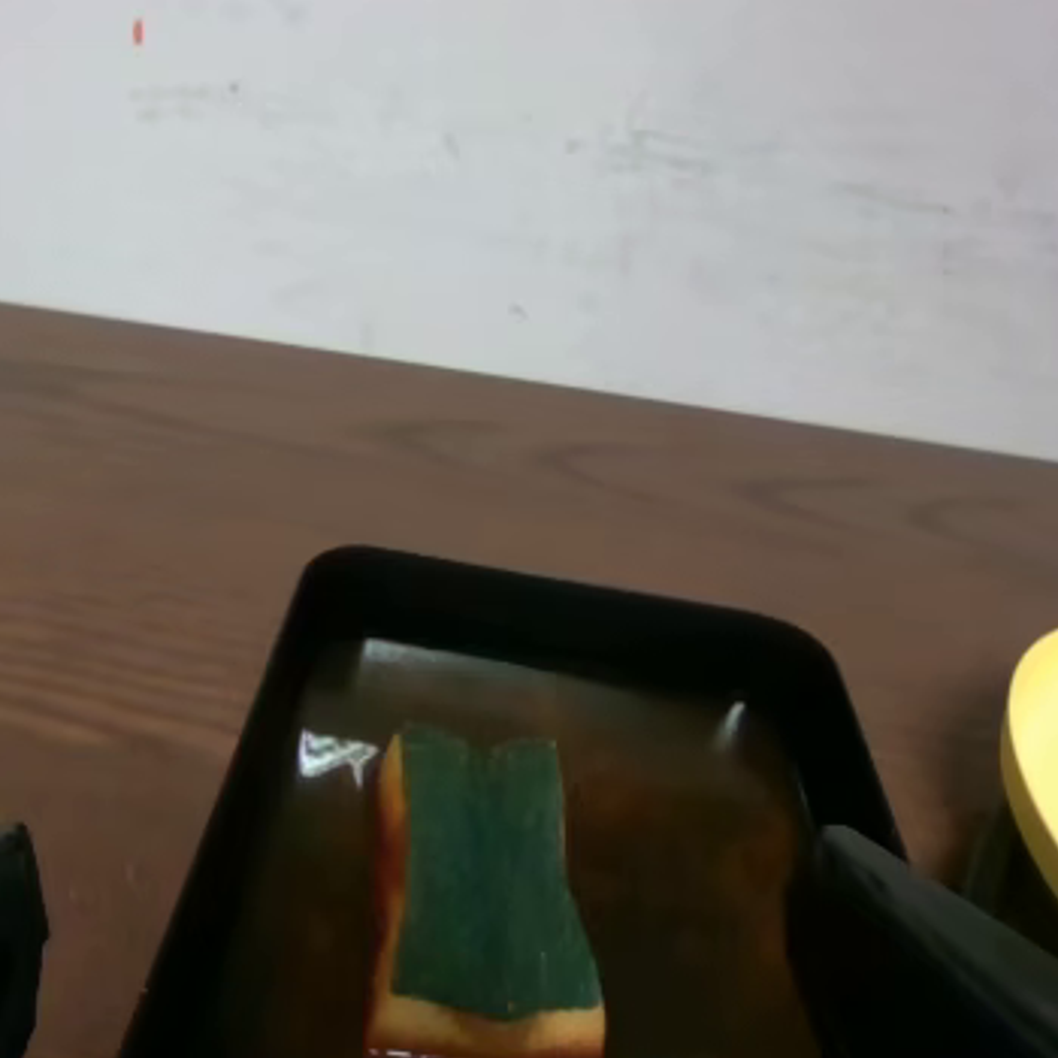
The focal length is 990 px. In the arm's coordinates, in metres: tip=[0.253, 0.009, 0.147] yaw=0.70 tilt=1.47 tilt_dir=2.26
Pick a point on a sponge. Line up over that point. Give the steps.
Sponge: pixel (488, 896)
Spot straight below the gripper: below the image
Gap right in the image ≈ 0.036 m
Gap up in the image ≈ 0.097 m
Image right, in the arm's axes = (cos(yaw), sin(yaw)) = (cos(0.70), sin(0.70)) = (0.765, 0.644)
Image up, in the arm's axes = (-sin(yaw), cos(yaw)) = (-0.644, 0.765)
Move = gap right × image right + gap up × image up = 0.036 × (0.765, 0.644) + 0.097 × (-0.644, 0.765) = (-0.035, 0.097) m
Target = tip + move = (0.253, 0.009) + (-0.035, 0.097) = (0.218, 0.106) m
Length of the move = √((-0.035)² + 0.097²) = 0.103 m
Lined up before moving (within 0.02 m)? 0.103 ≥ 0.02, so no
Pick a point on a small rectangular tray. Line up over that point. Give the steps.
Small rectangular tray: pixel (563, 600)
Spot straight below the gripper: below the image
Gap right in the image ≈ 0.070 m
Gap up in the image ≈ 0.224 m
Image right, in the arm's axes = (cos(yaw), sin(yaw)) = (cos(0.70), sin(0.70)) = (0.765, 0.644)
Image up, in the arm's axes = (-sin(yaw), cos(yaw)) = (-0.644, 0.765)
Move = gap right × image right + gap up × image up = 0.070 × (0.765, 0.644) + 0.224 × (-0.644, 0.765) = (-0.091, 0.216) m
Target = tip + move = (0.253, 0.009) + (-0.091, 0.216) = (0.162, 0.225) m
Length of the move = √((-0.091)² + 0.216²) = 0.234 m
Lined up before moving (within 0.02 m)? 0.234 ≥ 0.02, so no
